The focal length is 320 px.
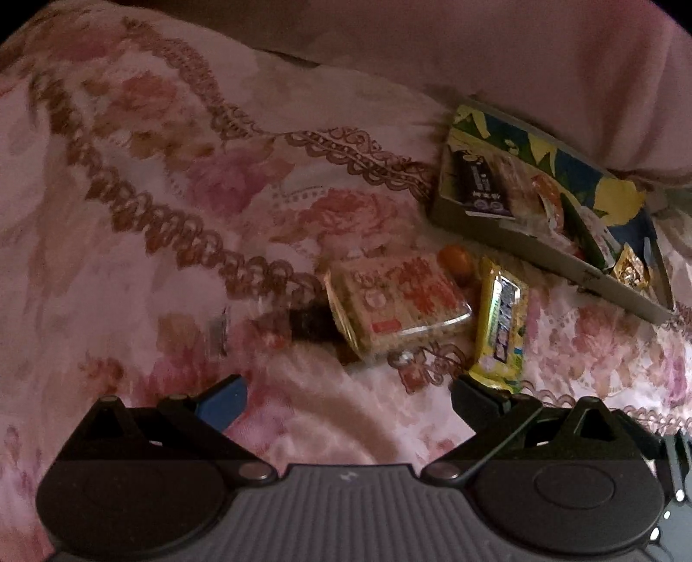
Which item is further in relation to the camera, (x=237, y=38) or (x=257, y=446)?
(x=237, y=38)

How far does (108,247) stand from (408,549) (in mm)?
309

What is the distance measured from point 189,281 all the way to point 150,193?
0.114m

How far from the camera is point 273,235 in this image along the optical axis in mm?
270

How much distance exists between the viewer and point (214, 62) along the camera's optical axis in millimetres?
286

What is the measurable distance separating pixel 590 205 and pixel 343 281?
0.407 m

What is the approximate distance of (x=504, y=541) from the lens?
0.037m

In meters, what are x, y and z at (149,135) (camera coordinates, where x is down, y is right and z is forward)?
(-0.161, -0.197, 0.240)

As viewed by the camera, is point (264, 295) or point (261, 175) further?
point (261, 175)

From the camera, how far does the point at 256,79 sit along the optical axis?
0.333 metres

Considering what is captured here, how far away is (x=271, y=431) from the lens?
18.5 cm

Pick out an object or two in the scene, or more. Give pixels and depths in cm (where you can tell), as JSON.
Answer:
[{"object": "small orange ball", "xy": [454, 263], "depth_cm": 26.0}, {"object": "clear-wrapped cracker pack", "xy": [396, 302]}]

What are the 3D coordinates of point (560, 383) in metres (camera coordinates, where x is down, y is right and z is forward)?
(0.074, 0.187, 0.236)

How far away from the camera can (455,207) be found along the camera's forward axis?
0.276 m

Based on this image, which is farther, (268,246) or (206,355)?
(268,246)

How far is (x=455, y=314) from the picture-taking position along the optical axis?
0.233 meters

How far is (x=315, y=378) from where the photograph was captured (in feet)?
0.664

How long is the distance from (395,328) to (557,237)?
0.636 ft
